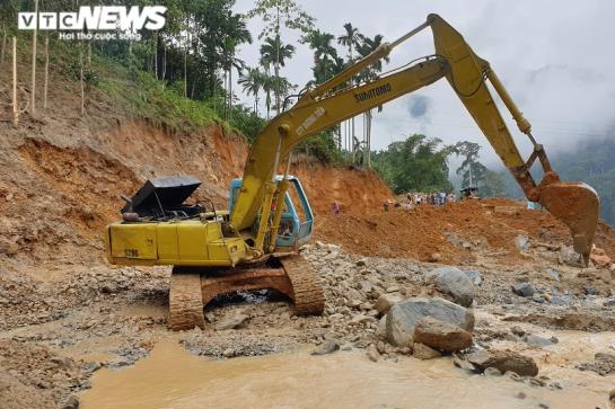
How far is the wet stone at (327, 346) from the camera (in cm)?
728.9
